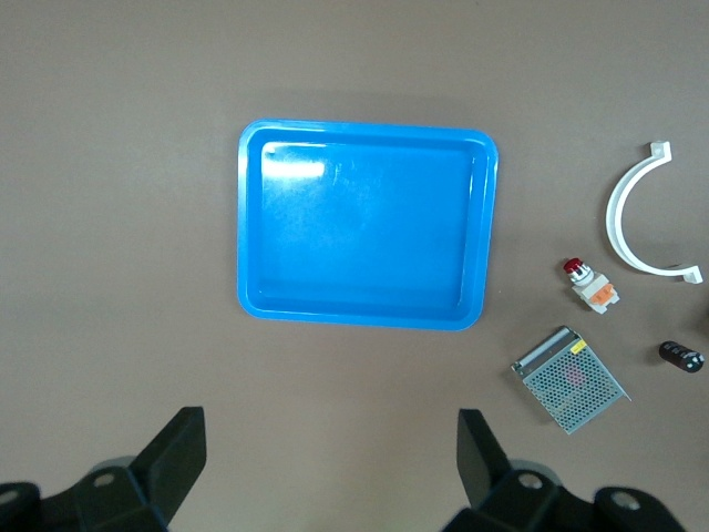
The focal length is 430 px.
Prompt: What distance separates the point at column 352, row 236 from the camera?
Response: 595 mm

Prompt: What's the camera's distance to the point at column 431, row 295?
Response: 607 mm

Prompt: Give me the direct distance from the point at column 147, row 30 to the blue tray located at column 255, row 222.
Response: 283 mm

